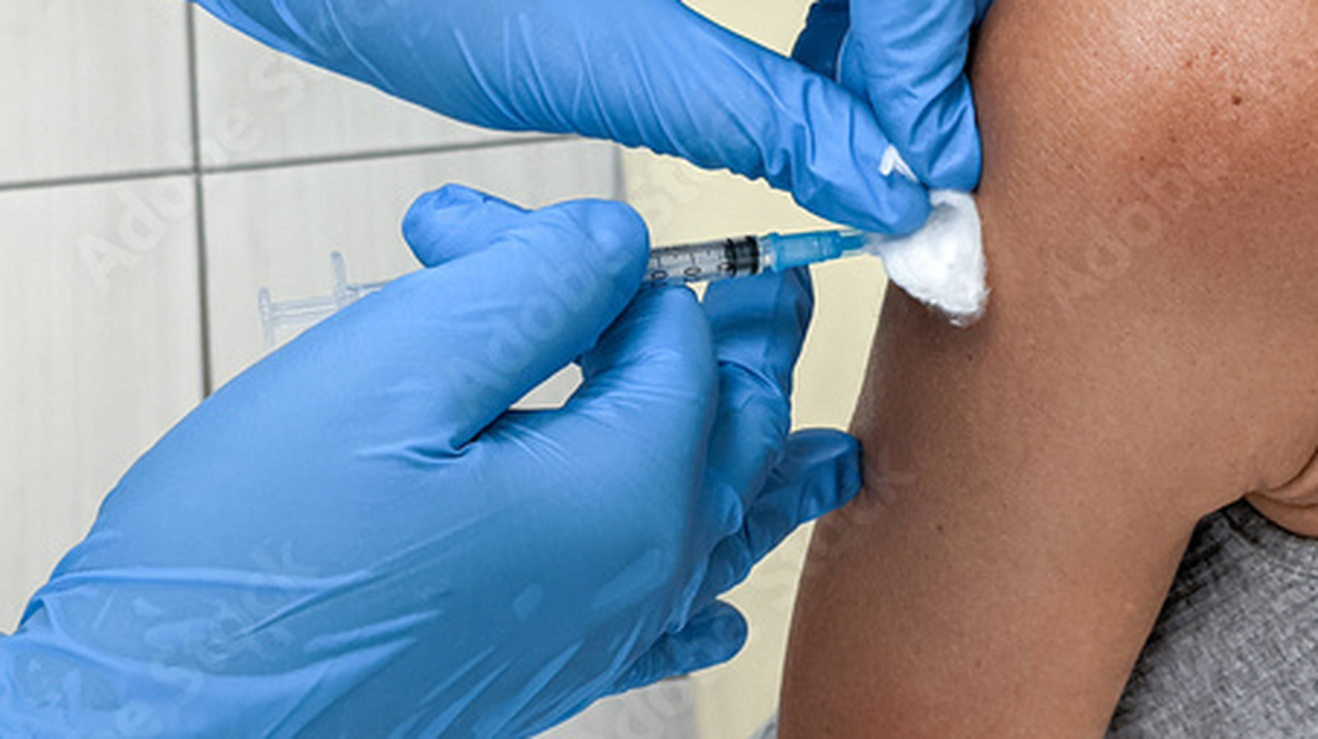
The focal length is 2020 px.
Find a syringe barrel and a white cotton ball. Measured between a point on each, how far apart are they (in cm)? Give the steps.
Syringe barrel: at (705, 263), depth ≈ 39.8 cm
White cotton ball: at (941, 254), depth ≈ 36.3 cm
Difference in the image plane ≈ 4.2 cm
Depth difference = 39.8 - 36.3 = 3.5 cm
Distance = √(difference in the image plane² + depth difference²) = √(4.2² + 3.5²) = 5.5 cm
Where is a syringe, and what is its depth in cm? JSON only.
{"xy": [656, 272], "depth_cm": 39.9}
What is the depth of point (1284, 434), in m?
0.349
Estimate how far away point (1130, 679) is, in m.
0.393
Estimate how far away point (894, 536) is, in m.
0.391
